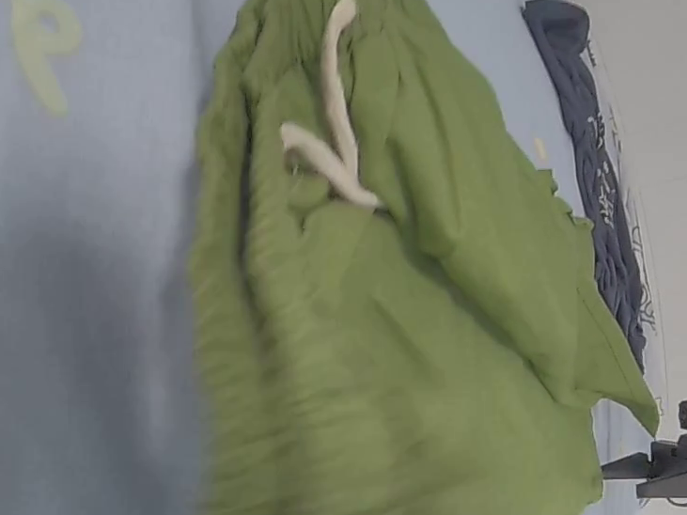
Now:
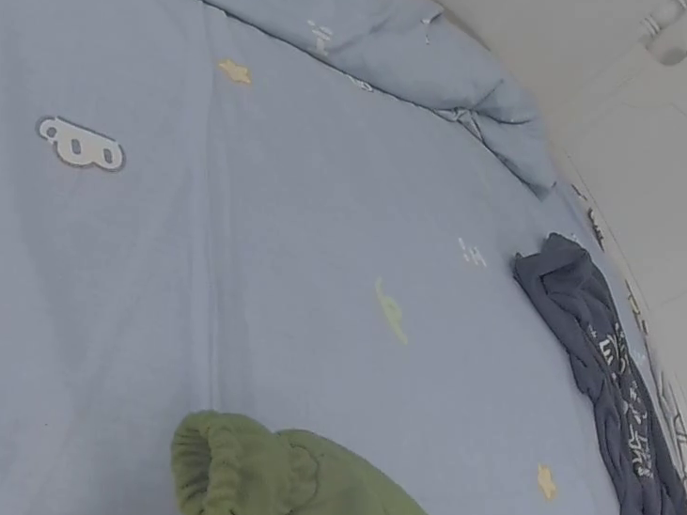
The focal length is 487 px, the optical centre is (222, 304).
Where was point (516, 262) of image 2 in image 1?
[526, 5]
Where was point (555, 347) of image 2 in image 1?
[550, 83]
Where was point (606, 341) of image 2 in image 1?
[589, 118]
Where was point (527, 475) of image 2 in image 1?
[528, 125]
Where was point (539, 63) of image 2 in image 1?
out of view
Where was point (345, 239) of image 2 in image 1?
out of view
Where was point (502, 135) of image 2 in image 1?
out of view
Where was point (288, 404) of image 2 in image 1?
out of view
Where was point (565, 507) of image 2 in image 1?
[553, 175]
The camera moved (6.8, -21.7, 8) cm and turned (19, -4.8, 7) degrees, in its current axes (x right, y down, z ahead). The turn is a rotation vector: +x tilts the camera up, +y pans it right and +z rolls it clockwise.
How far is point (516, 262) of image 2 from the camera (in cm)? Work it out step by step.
Match in image 1: (526, 5)
Lens distortion: too large to triangulate
Depth by eye ≈ 52.5 cm
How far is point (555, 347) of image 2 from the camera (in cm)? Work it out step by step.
Match in image 1: (550, 83)
Lens distortion: too large to triangulate
Depth by eye ≈ 51.0 cm
